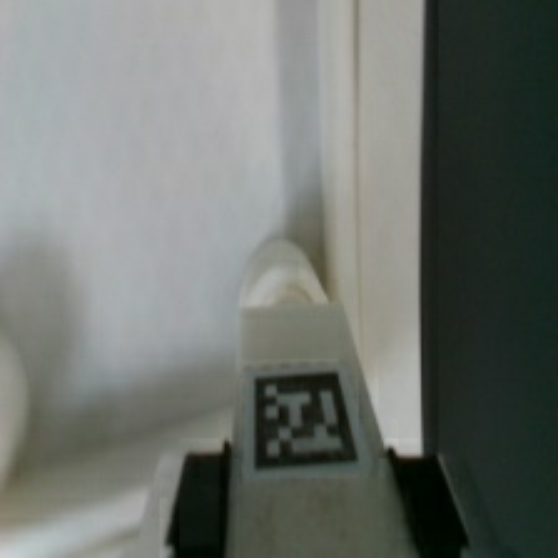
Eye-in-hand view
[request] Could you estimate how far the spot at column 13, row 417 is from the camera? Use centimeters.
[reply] 14 centimeters
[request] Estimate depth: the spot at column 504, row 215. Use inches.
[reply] 6 inches
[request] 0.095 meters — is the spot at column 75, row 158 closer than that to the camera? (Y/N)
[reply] N
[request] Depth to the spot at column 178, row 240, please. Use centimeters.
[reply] 15 centimeters
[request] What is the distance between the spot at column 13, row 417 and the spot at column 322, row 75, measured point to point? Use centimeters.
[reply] 13 centimeters
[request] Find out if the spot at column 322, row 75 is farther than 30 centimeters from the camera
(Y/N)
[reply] N
